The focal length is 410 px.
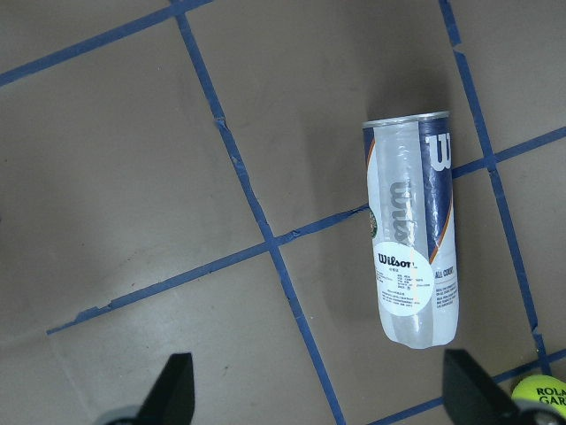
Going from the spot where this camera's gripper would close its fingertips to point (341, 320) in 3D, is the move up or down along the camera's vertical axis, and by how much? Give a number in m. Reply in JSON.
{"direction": "down", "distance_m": 0.059}

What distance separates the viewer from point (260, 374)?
1.448ft

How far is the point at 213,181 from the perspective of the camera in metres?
0.404

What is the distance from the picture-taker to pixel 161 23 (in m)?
0.376

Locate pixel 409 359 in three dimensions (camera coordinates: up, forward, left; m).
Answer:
(-0.164, 0.448, -0.132)

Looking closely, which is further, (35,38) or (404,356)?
(404,356)

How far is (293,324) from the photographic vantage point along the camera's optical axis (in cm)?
43.4

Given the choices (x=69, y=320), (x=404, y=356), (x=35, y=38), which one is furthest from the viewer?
(x=404, y=356)

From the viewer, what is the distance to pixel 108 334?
42.5cm

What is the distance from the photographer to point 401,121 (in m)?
0.339

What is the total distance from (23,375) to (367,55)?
0.481 metres

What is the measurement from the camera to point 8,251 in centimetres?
40.5

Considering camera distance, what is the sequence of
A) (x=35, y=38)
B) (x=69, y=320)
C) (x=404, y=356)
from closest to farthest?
1. (x=35, y=38)
2. (x=69, y=320)
3. (x=404, y=356)

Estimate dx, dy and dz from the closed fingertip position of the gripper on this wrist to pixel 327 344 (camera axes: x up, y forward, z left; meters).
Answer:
(-0.085, 0.281, -0.032)

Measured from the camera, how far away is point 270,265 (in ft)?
1.383

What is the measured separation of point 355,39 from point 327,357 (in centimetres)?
32.7

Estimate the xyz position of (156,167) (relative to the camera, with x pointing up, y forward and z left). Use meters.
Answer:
(0.041, 0.399, 0.129)

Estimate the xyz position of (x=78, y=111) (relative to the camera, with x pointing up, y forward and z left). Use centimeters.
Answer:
(9.3, 38.6, 19.8)

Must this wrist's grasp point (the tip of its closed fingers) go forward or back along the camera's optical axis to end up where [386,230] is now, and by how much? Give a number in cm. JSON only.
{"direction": "forward", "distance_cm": 20.3}

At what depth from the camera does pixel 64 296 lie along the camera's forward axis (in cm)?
41.5

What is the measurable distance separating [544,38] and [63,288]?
0.539 meters

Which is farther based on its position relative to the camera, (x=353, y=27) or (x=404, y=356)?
(x=404, y=356)

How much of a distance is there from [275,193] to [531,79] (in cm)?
27.8

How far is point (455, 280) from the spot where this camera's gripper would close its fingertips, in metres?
0.256

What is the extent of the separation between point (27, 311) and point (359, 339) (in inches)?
13.62

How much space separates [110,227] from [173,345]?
13.9 centimetres

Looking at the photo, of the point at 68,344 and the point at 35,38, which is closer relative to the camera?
the point at 35,38
